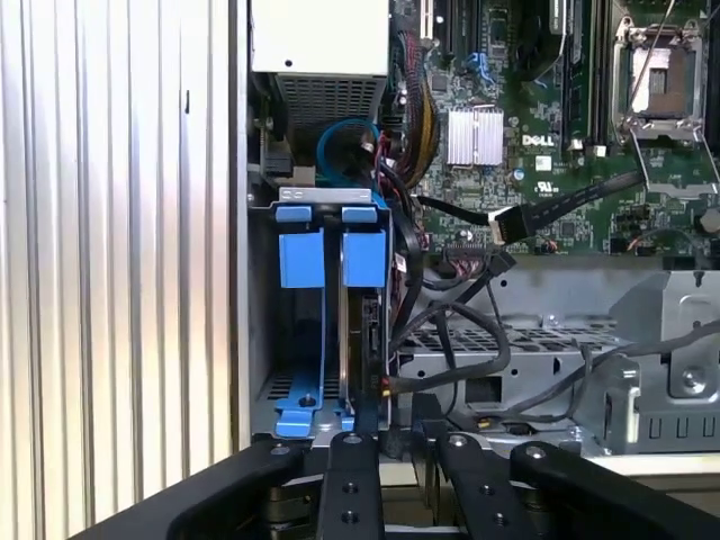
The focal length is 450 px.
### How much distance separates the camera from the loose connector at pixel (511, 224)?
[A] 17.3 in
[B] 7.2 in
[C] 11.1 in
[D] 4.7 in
B

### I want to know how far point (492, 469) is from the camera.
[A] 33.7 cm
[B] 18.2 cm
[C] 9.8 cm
C

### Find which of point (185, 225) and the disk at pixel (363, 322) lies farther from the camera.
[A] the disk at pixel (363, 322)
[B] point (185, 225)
B

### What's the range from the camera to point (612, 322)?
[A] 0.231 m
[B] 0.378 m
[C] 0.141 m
B

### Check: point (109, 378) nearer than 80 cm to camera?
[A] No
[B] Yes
B

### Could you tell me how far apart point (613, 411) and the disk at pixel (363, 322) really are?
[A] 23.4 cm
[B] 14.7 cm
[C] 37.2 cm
B

